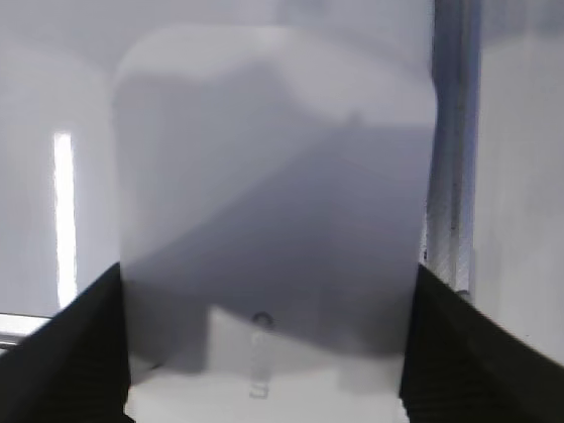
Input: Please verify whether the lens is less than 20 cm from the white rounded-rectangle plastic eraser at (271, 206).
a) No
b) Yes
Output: b
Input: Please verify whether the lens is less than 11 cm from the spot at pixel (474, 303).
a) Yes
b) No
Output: b
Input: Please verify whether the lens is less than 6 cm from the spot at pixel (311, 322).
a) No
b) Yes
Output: a
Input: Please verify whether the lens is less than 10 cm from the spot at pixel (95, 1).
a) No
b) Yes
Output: a
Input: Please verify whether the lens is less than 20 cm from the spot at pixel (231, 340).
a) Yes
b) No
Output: a
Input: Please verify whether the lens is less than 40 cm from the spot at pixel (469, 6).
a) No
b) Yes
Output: b
